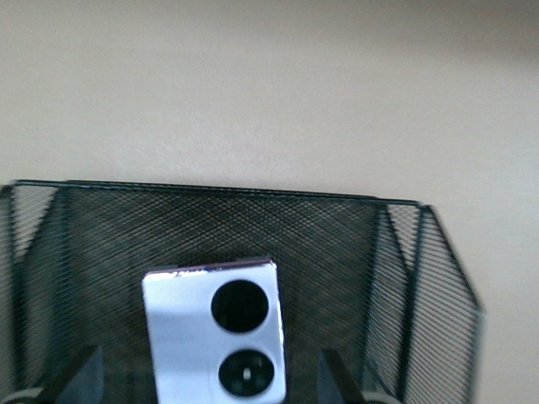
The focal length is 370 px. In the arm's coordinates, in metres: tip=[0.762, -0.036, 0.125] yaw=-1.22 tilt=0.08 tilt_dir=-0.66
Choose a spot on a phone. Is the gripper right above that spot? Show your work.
Phone: pixel (213, 338)
Where the gripper would land: (212, 324)
Offset right in the picture ~ 0.000 m
Offset up in the picture ~ -0.008 m
Picture right, in the arm's axes = (cos(yaw), sin(yaw)) = (cos(-1.22), sin(-1.22)) = (0.344, -0.939)
Picture up, in the arm's axes = (-sin(yaw), cos(yaw)) = (0.939, 0.344)
Move = offset right * picture right + offset up * picture up = 0.000 * (0.344, -0.939) + (-0.008) * (0.939, 0.344) = (-0.008, -0.003) m
Goal = tip + move = (0.762, -0.036) + (-0.008, -0.003) = (0.754, -0.039) m
Length of the move = sqrt((-0.008)**2 + (-0.003)**2) = 0.009 m
Lined up (within 0.02 m)? 0.009 < 0.02, so yes
